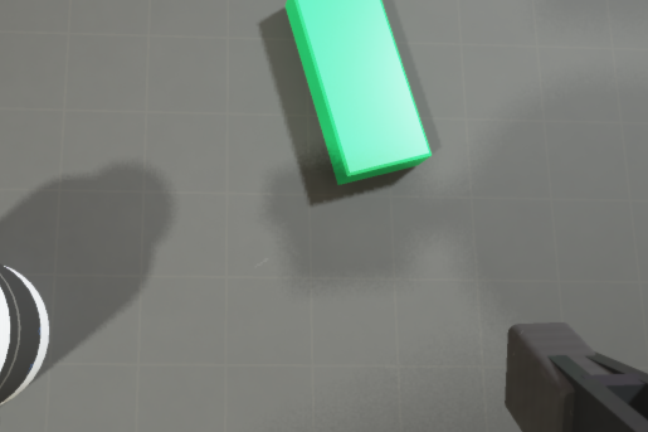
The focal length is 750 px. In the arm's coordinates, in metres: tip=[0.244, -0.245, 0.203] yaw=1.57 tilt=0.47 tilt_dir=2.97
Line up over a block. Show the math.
Block: pixel (356, 77)
Spot straight below the gripper: (213, 355)
Error right in the picture ≈ 0.051 m
Error up in the picture ≈ 0.090 m
Picture right, in the arm's axes = (cos(yaw), sin(yaw)) = (cos(1.57), sin(1.57)) = (0.001, 1.000)
Picture up, in the arm's axes = (-sin(yaw), cos(yaw)) = (-1.000, 0.001)
Move = error right × picture right + error up × picture up = 0.051 × (0.001, 1.000) + 0.090 × (-1.000, 0.001) = (-0.090, 0.051) m
Goal = tip + move = (0.244, -0.245) + (-0.090, 0.051) = (0.154, -0.194) m
Distance to move = √((-0.090)² + 0.051²) = 0.103 m
Lined up before moving (within 0.02 m)? 0.103 ≥ 0.02, so no
